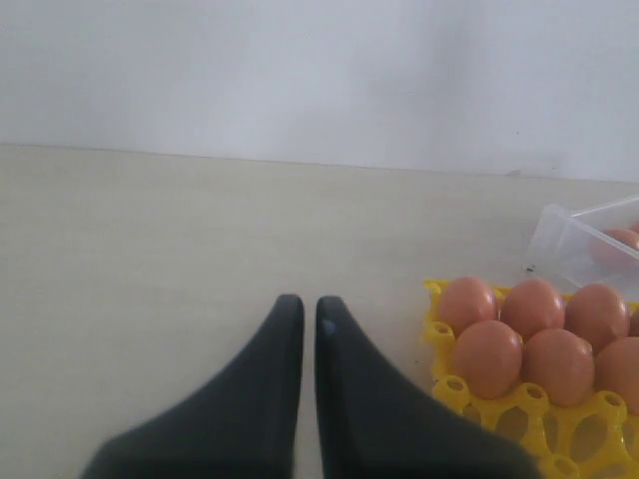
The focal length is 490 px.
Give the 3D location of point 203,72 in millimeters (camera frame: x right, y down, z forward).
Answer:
(-130, -165, 562)

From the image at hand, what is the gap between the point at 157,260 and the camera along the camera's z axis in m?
0.410

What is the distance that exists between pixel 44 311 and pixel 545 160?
1.943 feet

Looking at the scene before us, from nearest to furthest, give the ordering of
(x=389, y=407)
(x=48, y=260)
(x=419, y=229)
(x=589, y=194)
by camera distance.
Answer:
(x=389, y=407) < (x=48, y=260) < (x=419, y=229) < (x=589, y=194)

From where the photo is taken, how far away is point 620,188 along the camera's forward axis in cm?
64.5

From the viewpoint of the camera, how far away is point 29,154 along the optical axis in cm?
58.2

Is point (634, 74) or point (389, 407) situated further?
point (634, 74)

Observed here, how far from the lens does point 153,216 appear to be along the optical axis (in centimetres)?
47.7

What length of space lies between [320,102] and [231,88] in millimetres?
106

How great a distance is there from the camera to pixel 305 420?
0.906ft

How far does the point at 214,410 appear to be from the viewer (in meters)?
0.066

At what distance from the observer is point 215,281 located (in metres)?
0.392

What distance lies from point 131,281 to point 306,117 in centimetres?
30.5

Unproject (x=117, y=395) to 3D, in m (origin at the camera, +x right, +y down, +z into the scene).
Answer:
(-0.117, 0.104, 0.289)

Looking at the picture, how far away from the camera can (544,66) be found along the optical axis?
0.577m

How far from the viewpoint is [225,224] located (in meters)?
0.475

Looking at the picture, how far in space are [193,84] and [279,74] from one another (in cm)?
10.0

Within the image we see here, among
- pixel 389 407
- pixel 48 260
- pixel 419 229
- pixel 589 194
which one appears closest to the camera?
pixel 389 407

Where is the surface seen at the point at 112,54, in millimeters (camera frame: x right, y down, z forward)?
(-227, -180, 548)

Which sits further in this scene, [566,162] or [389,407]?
[566,162]

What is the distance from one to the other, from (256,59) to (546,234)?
354mm

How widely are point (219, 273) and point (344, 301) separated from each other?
10.5cm
